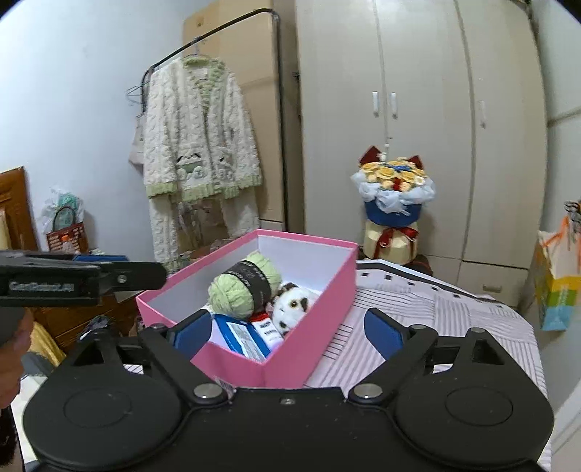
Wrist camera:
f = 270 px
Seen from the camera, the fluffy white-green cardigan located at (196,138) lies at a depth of 100 cm.
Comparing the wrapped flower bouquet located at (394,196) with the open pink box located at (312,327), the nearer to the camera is the open pink box.
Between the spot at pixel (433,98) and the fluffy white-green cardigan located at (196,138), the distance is 95 cm.
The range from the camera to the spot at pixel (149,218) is 156 cm.
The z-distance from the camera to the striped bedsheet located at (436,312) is 42 cm.
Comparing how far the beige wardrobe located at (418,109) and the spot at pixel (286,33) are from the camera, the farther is the spot at pixel (286,33).
